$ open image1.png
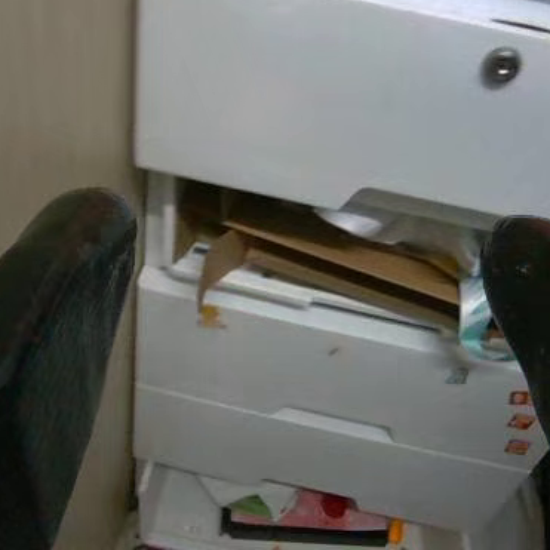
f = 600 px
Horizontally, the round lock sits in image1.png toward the right.
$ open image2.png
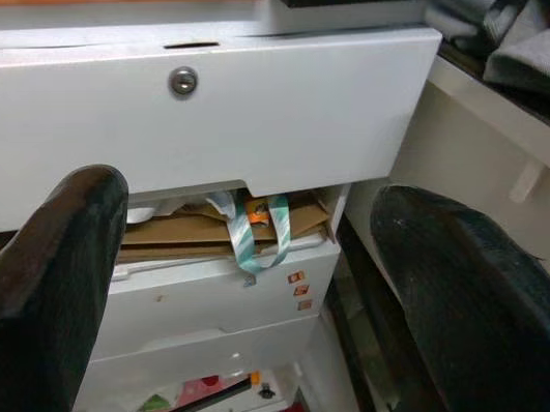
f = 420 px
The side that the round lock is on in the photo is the left.
